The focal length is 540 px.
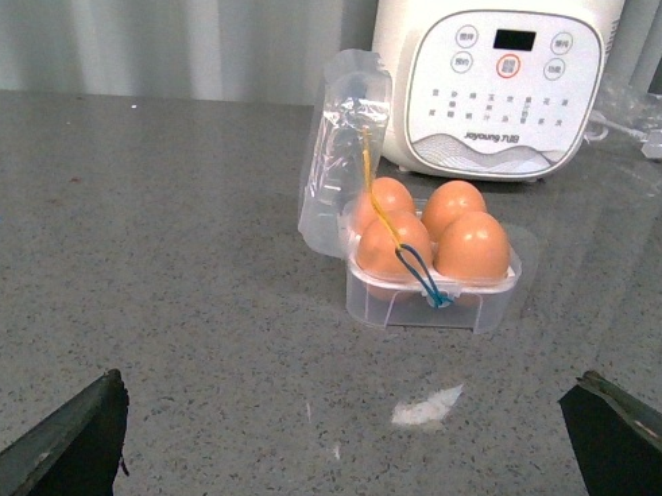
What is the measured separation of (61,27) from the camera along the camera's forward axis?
708 millimetres

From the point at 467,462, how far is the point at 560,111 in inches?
13.50

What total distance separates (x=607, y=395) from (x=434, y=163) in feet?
1.380

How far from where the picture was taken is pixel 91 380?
0.868 ft

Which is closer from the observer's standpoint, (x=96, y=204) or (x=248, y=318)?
(x=248, y=318)

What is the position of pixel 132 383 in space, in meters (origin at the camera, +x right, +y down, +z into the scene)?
(-0.101, 0.069, 0.265)

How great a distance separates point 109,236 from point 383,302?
0.714 ft

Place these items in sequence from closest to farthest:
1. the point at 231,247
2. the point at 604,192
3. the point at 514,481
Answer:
1. the point at 514,481
2. the point at 231,247
3. the point at 604,192

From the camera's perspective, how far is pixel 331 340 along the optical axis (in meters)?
0.309

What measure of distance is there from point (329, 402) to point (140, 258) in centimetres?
18.4

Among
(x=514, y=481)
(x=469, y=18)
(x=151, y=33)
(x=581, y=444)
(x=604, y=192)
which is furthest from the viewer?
(x=151, y=33)

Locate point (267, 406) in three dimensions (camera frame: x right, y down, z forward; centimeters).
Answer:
(-3.1, 7.8, 26.1)

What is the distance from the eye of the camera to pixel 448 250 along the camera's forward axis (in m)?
0.314

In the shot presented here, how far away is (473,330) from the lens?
0.327 metres

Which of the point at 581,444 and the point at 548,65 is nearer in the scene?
the point at 581,444

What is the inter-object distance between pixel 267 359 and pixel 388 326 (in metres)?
0.078

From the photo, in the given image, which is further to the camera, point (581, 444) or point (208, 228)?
point (208, 228)

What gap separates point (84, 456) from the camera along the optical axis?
7.8 centimetres

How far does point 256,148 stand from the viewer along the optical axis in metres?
0.589

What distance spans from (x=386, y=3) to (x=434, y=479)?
1.382 feet

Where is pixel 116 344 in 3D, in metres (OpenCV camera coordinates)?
(-0.120, 0.054, 0.291)

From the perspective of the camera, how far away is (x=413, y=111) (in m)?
0.477

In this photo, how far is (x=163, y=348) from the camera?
0.291 m
